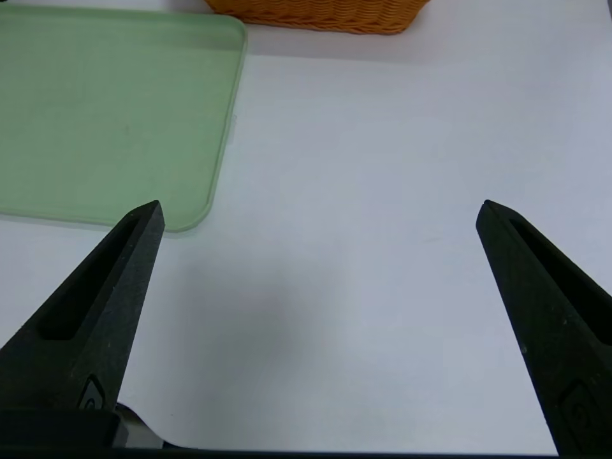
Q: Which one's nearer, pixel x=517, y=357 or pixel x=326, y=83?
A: Pixel x=517, y=357 is nearer.
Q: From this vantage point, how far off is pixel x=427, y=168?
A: Looks like 39.9 centimetres.
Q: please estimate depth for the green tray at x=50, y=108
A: I'd estimate 42.3 centimetres.
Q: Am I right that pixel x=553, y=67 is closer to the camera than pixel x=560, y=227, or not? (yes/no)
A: No
